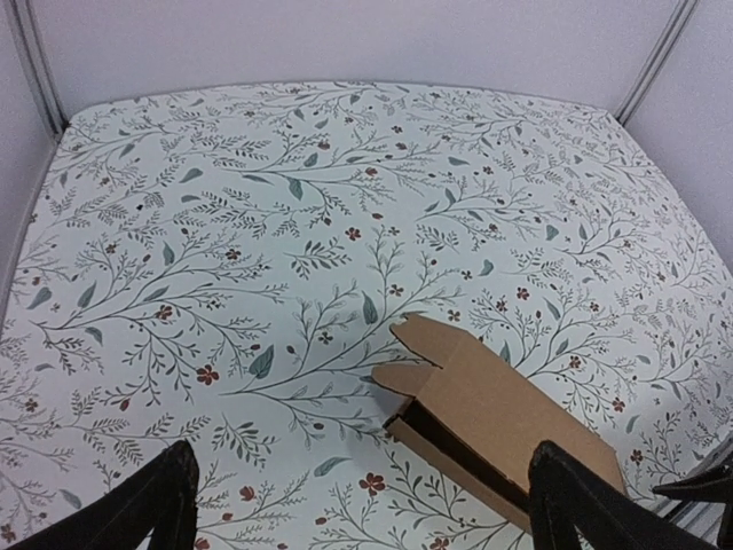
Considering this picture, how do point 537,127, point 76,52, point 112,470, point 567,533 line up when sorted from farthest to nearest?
1. point 537,127
2. point 76,52
3. point 112,470
4. point 567,533

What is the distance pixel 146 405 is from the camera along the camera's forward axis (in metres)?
0.280

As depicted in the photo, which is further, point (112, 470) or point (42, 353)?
point (42, 353)

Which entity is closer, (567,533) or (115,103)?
(567,533)

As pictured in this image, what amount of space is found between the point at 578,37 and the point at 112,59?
0.826m

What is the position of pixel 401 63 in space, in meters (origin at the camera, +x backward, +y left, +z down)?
(-0.599, -0.065, -0.349)

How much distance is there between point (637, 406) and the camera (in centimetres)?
34.6

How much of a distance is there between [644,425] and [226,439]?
16.82 inches

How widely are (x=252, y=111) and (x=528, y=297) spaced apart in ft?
1.451

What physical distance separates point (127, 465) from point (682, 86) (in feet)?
3.677

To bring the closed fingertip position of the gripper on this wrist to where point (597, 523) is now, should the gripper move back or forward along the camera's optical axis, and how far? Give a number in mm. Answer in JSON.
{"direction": "back", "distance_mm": 34}

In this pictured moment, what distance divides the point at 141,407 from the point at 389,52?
0.606 meters

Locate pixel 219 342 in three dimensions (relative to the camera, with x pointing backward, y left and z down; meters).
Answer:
(-0.325, 0.127, 0.064)

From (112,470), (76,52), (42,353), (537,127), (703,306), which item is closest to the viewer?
(112,470)

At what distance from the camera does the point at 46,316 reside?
0.300m

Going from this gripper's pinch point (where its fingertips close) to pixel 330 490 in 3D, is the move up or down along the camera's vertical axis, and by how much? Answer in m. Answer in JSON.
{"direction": "down", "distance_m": 0.120}

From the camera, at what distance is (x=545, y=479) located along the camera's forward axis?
83mm

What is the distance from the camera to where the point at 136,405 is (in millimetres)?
278

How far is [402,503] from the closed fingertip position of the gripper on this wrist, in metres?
0.225

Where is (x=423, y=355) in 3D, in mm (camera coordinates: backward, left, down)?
(-257, -41, 59)

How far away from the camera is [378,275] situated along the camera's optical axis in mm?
392

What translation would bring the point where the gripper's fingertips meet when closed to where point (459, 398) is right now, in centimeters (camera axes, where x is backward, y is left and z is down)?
(-12.8, -5.8, 2.5)

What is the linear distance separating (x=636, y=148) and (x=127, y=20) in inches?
38.62

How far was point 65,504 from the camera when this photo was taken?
214 mm

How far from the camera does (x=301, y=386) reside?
0.316 metres

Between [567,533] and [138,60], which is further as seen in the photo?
[138,60]

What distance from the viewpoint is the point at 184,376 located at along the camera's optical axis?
0.301 meters
